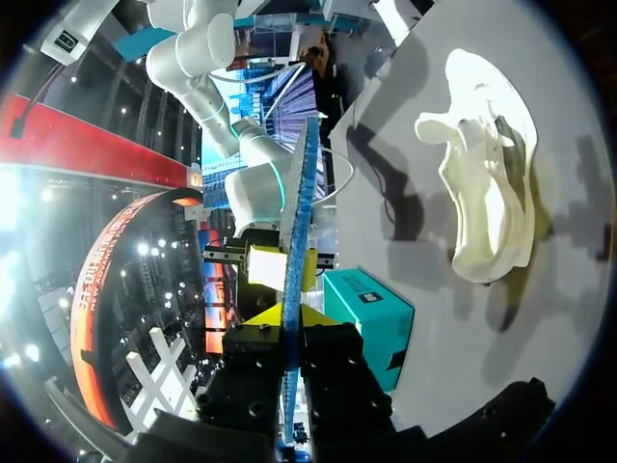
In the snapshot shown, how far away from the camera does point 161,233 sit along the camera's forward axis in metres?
5.167

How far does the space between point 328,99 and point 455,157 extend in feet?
10.669

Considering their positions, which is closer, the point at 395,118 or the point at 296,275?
the point at 296,275

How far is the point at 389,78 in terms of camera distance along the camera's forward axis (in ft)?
1.208

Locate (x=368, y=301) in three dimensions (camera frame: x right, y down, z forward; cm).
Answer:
(17.1, 17.9, 46.9)

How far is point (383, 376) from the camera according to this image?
1.324ft

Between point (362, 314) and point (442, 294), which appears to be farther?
point (362, 314)

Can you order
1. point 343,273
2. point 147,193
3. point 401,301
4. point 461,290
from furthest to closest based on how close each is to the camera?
point 147,193 > point 343,273 > point 401,301 > point 461,290

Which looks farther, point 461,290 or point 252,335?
point 461,290

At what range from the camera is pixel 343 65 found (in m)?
2.226

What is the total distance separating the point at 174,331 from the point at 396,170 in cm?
735.4

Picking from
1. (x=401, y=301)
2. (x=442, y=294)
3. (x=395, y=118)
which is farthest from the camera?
(x=401, y=301)

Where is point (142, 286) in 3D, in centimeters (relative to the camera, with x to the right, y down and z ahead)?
(-429.1, 155.3, 415.7)

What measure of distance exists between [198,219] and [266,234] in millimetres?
7687

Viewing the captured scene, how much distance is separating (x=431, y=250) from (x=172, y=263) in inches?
275.81

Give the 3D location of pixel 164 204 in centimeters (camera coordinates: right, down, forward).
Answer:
(-377.4, -68.9, 474.4)

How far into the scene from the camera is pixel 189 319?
20.099 ft

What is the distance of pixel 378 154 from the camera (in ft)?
1.705

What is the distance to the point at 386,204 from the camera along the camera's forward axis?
20.32 inches

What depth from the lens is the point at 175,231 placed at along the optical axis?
5.927 metres

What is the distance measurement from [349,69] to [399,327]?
2974 mm

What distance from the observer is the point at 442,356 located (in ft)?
0.886

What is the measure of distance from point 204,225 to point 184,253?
1.290m
